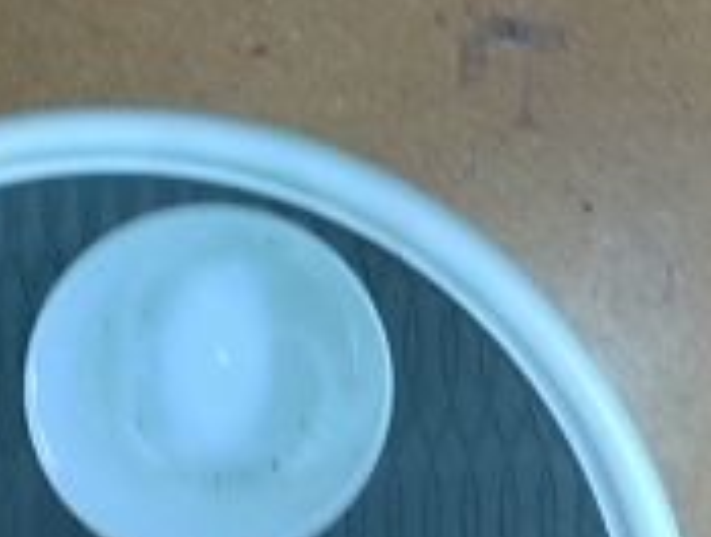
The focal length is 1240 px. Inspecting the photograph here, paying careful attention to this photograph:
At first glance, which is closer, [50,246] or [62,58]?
[50,246]

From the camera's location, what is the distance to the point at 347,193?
321 mm

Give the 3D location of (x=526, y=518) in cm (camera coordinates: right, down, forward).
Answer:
(4.4, 6.5, 33.0)

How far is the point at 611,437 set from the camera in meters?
0.322

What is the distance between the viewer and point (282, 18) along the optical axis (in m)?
0.511

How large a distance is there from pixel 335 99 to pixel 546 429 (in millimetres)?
219

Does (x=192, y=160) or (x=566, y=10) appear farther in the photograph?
(x=566, y=10)

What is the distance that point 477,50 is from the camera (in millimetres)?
515

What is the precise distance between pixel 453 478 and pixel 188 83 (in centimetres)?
23.9

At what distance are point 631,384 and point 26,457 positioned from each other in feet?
0.891

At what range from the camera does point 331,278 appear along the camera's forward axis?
0.847ft

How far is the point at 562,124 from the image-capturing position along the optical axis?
0.516 meters

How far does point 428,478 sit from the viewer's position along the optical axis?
33.1 cm

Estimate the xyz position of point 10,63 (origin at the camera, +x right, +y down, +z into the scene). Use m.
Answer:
(-0.142, -0.084, 0.502)

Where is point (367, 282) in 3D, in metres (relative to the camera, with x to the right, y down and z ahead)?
(0.003, 0.004, 0.330)

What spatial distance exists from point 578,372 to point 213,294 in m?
0.095

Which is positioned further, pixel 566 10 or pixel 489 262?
pixel 566 10

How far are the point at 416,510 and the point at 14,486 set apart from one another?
0.105 meters

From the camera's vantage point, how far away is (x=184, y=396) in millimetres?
315

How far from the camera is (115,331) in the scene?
312mm

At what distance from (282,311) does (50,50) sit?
23.8 centimetres
